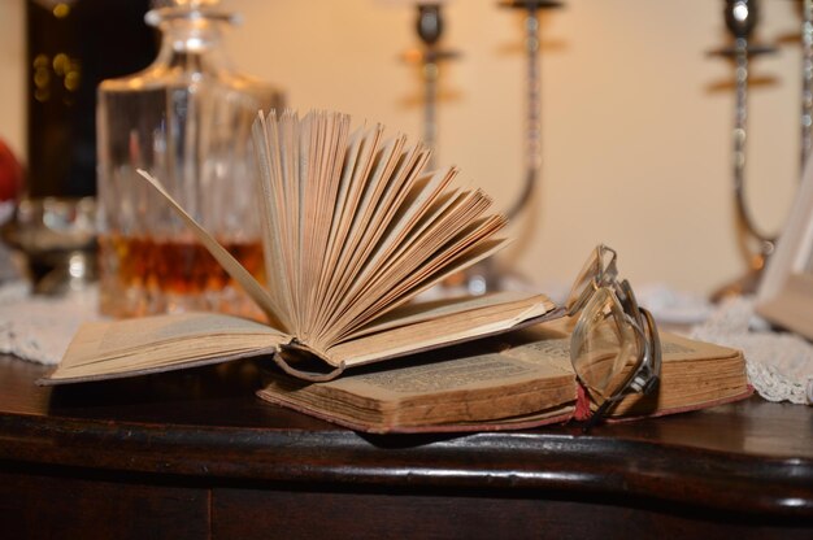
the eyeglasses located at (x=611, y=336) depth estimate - 64.1 centimeters.
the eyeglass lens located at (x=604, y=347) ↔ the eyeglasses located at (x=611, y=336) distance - 0.5 centimeters.
